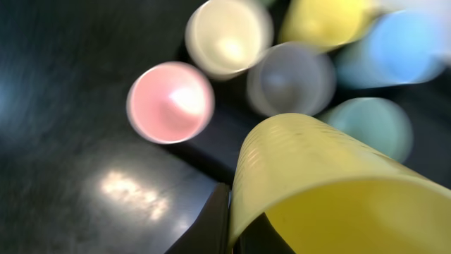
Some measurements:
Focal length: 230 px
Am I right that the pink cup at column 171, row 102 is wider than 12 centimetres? no
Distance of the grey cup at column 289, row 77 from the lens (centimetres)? 24 centimetres
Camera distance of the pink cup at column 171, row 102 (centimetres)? 23 centimetres
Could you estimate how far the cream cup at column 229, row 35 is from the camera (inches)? 9 inches
